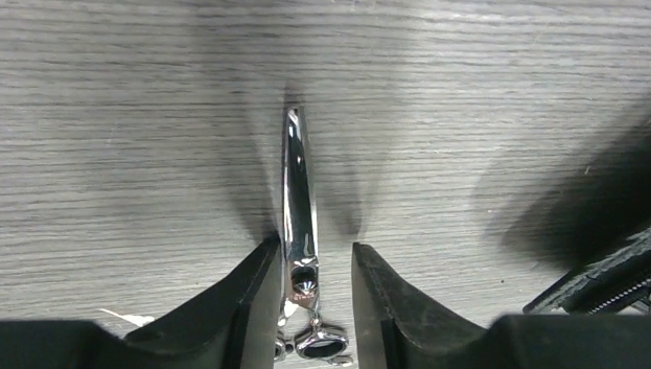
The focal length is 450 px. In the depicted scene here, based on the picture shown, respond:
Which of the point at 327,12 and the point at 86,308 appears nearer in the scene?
the point at 327,12

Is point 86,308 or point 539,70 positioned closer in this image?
point 539,70

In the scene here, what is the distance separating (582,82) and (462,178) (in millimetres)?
41

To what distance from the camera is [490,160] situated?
13.5 centimetres

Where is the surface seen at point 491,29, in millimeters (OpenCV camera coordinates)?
(37, -34, 101)

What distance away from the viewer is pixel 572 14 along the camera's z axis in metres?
0.101

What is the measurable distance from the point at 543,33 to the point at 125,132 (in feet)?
0.324

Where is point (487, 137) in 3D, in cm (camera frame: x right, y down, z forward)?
(4.5, -1.3, 12.7)

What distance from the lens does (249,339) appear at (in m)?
0.085

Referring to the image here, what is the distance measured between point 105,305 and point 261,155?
8.9 cm

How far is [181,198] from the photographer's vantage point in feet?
0.403

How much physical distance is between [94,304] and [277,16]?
0.123 meters

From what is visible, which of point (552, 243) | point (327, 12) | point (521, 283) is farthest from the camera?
point (521, 283)

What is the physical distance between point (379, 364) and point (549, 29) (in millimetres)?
82

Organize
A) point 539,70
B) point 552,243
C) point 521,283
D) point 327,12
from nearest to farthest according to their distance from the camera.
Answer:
point 327,12 → point 539,70 → point 552,243 → point 521,283

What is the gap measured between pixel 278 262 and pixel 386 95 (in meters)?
0.061

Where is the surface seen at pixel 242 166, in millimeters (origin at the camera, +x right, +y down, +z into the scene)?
(-22, -5, 119)

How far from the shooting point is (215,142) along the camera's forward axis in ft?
0.364

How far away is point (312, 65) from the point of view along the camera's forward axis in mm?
99

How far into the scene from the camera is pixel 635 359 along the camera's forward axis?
3.2 centimetres

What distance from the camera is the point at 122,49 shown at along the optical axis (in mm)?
89

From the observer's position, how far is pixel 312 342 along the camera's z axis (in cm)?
20.2

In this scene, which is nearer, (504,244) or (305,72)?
(305,72)
